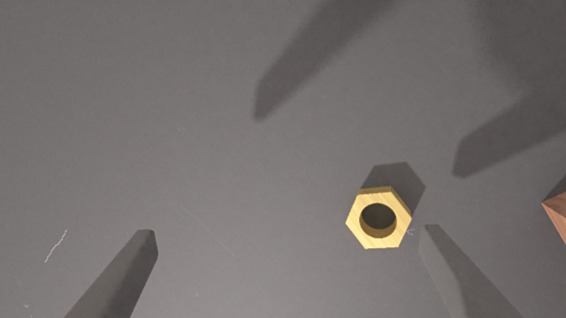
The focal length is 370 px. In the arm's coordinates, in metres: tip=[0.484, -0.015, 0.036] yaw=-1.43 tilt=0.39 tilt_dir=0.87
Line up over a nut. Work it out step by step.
Nut: pixel (377, 235)
Spot straight below the gripper: (310, 209)
Gap right in the image ≈ 0.025 m
Gap up in the image ≈ -0.007 m
Image right, in the arm's axes = (cos(yaw), sin(yaw)) = (cos(-1.43), sin(-1.43)) = (0.140, -0.990)
Image up, in the arm's axes = (-sin(yaw), cos(yaw)) = (0.990, 0.140)
Move = gap right · image right + gap up · image up = 0.025 · (0.140, -0.990) + (-0.007) · (0.990, 0.140) = (-0.003, -0.026) m
Goal = tip + move = (0.484, -0.015) + (-0.003, -0.026) = (0.481, -0.041) m
Distance to move = √((-0.003)² + (-0.026)²) = 0.026 m
Lined up already (within 0.02 m)? 0.026 ≥ 0.02, so no
